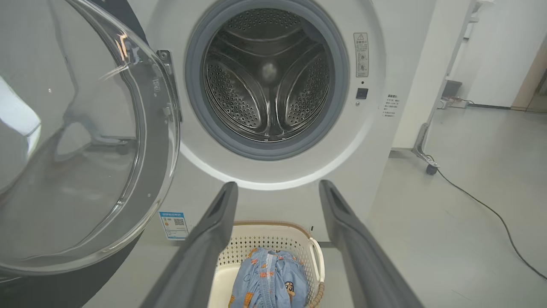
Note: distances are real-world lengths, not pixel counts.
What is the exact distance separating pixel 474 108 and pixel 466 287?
323.0cm

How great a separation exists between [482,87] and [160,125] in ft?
12.060

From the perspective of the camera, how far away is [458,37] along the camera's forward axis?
0.894 meters

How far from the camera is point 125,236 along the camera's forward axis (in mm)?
215

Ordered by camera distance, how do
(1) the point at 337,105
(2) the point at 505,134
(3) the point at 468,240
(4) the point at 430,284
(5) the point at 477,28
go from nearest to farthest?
(1) the point at 337,105 < (4) the point at 430,284 < (3) the point at 468,240 < (2) the point at 505,134 < (5) the point at 477,28

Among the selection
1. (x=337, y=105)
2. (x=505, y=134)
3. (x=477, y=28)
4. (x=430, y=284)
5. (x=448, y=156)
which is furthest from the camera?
(x=477, y=28)

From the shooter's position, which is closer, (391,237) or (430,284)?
(430,284)

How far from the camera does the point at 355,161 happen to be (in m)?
0.501

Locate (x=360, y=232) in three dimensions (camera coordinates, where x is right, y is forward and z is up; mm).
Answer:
(31, 74, -24)

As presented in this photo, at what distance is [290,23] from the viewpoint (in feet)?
1.225

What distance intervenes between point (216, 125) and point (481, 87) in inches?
139.23

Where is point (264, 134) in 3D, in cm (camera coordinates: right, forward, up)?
(-2.0, 51.7, 7.4)

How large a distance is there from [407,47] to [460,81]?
3.292 meters

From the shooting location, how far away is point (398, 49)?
1.269 feet

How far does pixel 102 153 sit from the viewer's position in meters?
0.256

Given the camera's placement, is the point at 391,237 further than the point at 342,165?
Yes

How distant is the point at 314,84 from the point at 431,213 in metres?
0.749

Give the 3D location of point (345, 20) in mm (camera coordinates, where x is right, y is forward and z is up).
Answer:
(131, 365, 254)

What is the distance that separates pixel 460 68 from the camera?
2638mm

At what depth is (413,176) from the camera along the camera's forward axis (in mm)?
1067

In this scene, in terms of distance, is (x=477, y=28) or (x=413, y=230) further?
(x=477, y=28)

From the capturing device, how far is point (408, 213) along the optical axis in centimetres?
81.2

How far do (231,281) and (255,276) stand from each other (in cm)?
12.1
